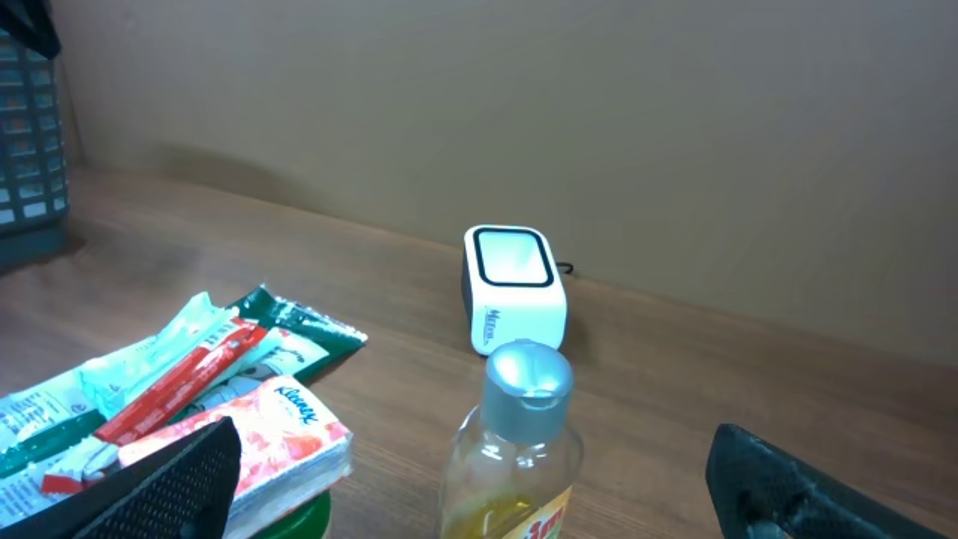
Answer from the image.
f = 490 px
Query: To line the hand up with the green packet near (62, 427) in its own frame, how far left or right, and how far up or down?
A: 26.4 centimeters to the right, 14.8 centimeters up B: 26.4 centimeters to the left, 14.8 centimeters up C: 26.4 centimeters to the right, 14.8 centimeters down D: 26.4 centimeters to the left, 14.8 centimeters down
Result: D: 26.4 centimeters to the left, 14.8 centimeters down
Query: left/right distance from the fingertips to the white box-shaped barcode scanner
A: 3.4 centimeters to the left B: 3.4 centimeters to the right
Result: B: 3.4 centimeters to the right
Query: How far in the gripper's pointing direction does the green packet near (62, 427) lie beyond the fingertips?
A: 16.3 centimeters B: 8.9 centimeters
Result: A: 16.3 centimeters
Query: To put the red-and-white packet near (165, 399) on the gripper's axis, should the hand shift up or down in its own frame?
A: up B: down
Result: B: down
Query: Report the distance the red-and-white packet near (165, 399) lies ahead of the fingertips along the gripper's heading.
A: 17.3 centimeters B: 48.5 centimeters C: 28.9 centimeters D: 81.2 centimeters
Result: A: 17.3 centimeters
